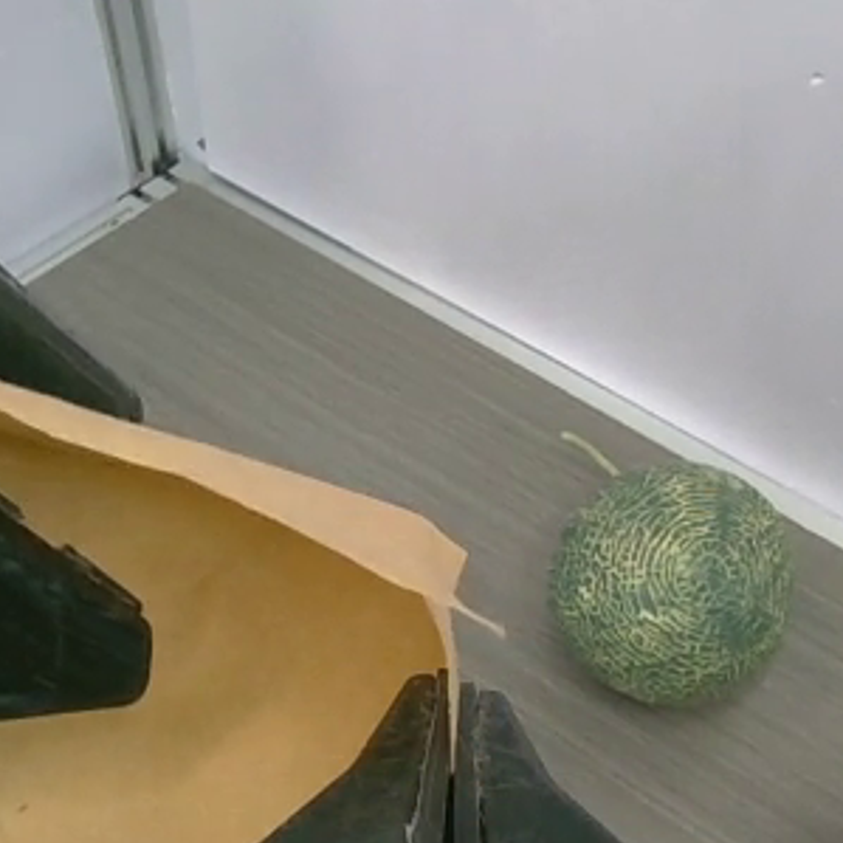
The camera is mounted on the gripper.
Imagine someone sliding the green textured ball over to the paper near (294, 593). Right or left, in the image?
Left.
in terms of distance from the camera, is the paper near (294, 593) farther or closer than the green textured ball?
Closer.
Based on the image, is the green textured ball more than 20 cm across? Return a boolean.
False
